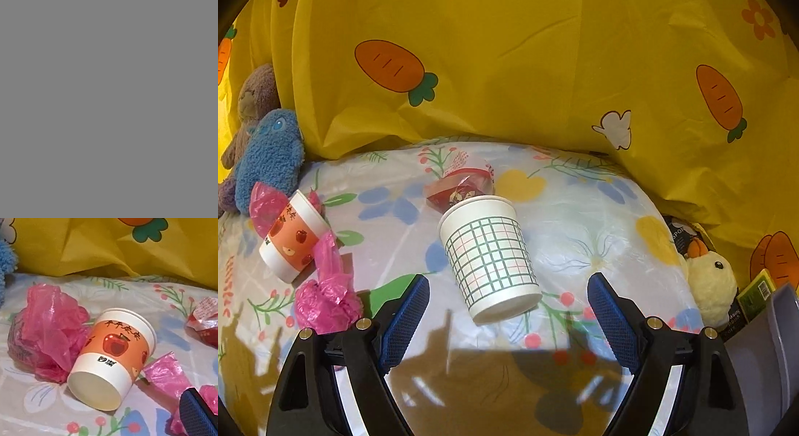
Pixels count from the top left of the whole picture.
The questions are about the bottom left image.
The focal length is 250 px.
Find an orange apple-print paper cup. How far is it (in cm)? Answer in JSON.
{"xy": [112, 359], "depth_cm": 20.5}
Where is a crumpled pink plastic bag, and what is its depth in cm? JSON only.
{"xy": [49, 332], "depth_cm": 21.1}
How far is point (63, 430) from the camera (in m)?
0.204
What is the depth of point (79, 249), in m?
0.362
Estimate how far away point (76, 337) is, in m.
0.228
